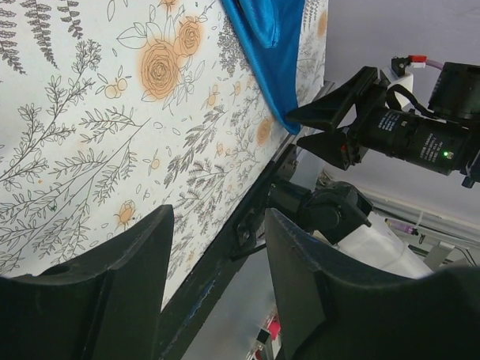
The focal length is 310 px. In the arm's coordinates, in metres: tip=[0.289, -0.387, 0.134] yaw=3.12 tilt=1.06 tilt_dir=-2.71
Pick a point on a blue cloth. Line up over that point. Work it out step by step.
Blue cloth: pixel (264, 10)
Spot straight below the gripper: (75, 160)
Error right in the image ≈ 0.200 m
Error up in the image ≈ 0.086 m
Image right, in the arm's axes = (cos(yaw), sin(yaw)) = (cos(3.12), sin(3.12)) = (-1.000, 0.022)
Image up, in the arm's axes = (-sin(yaw), cos(yaw)) = (-0.022, -1.000)
Move = error right × image right + error up × image up = 0.200 × (-1.000, 0.022) + 0.086 × (-0.022, -1.000) = (-0.202, -0.082) m
Goal = tip + move = (0.289, -0.387) + (-0.202, -0.082) = (0.087, -0.469) m
Distance to move = √((-0.202)² + (-0.082)²) = 0.218 m
Lined up already (within 0.02 m)? 0.218 ≥ 0.02, so no
